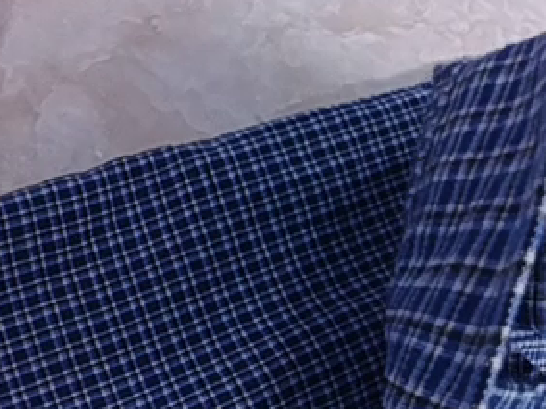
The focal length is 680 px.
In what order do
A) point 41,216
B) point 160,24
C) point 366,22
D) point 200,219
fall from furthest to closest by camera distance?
point 366,22 > point 160,24 > point 200,219 > point 41,216

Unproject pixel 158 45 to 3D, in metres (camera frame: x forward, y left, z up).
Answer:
(0.249, 0.044, 0.059)

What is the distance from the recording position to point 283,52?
0.27 m

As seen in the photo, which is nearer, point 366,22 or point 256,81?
point 256,81

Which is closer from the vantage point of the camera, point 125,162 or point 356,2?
point 125,162

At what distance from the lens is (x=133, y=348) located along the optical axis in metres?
0.20

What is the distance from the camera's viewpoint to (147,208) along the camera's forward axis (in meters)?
0.22

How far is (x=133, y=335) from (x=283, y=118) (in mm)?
101

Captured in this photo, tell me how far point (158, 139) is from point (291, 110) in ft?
0.18

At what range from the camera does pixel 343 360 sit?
0.22 meters

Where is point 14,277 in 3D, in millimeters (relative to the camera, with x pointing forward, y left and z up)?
(196, 79, -22)

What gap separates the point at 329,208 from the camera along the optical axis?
0.24 meters

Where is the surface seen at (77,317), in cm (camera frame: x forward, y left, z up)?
(20.2, 6.1, -3.4)

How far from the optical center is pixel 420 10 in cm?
29.9

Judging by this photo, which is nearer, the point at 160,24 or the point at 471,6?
the point at 160,24

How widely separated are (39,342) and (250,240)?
0.08 m

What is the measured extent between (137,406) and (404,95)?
0.15 metres

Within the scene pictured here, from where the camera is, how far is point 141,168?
222 mm

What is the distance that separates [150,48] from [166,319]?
10.1cm

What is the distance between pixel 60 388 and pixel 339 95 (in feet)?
0.51

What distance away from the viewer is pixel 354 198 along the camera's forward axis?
24.2 centimetres

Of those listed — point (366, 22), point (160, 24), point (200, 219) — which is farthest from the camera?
point (366, 22)

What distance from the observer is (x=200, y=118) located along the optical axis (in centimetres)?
24.5
